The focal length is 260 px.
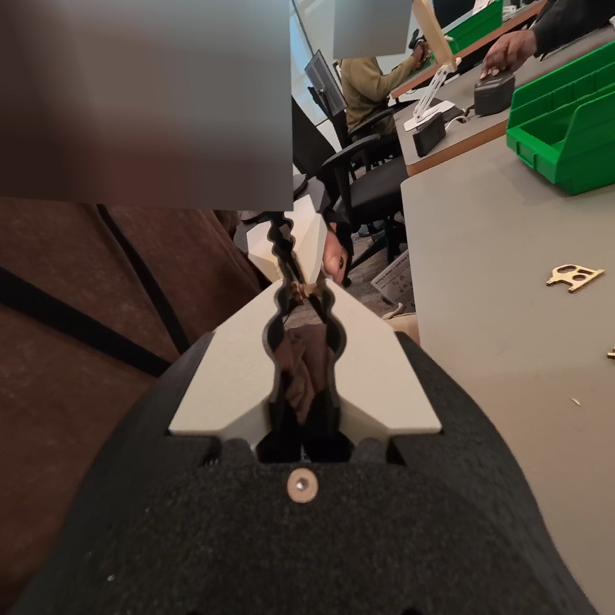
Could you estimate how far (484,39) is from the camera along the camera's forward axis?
1.270 m

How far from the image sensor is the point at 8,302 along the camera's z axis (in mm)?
132

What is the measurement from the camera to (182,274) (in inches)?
9.16

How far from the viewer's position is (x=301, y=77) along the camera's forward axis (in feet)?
13.689

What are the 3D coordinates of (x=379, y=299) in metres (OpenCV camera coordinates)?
(0.383, -0.044, 1.382)

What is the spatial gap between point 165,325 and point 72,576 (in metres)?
0.184

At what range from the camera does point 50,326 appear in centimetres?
14.5

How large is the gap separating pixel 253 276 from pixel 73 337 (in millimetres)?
196

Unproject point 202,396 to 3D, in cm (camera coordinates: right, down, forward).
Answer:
(-2.9, 2.5, 7.1)

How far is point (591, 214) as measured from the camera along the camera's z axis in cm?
28.4

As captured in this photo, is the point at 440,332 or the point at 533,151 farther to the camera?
the point at 533,151

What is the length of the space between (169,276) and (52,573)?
0.209 m

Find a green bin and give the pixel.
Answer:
[566, 136]

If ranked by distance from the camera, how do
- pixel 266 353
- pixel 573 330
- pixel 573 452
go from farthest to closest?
pixel 573 330
pixel 573 452
pixel 266 353

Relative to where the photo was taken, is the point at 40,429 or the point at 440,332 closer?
the point at 40,429

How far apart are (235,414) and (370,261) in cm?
172.9

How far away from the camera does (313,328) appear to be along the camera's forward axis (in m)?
0.433

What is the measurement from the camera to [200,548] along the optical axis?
0.042m
